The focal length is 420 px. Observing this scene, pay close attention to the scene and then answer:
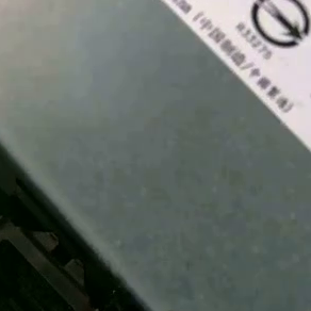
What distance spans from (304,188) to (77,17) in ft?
0.083

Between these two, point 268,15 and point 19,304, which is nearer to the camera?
point 268,15

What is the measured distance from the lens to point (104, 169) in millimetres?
35

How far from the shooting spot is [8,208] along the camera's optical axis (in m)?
0.168

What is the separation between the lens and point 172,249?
0.035 m

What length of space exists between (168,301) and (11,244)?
131 mm

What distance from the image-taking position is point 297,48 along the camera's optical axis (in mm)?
41

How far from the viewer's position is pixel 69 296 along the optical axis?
14.4 cm

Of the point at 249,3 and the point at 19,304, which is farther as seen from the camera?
the point at 19,304

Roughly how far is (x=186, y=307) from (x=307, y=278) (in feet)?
0.035

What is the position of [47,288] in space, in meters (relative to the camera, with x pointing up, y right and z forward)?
(-0.053, -0.043, 0.166)

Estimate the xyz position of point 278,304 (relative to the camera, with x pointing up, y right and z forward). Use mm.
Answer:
(-12, 10, 36)

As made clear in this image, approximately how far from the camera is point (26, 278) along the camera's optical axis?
0.165 metres

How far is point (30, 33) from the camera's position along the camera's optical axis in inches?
1.41

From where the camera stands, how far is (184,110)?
1.47 inches

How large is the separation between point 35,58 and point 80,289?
12.3 centimetres

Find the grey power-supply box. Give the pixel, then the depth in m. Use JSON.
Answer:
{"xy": [192, 176], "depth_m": 0.036}
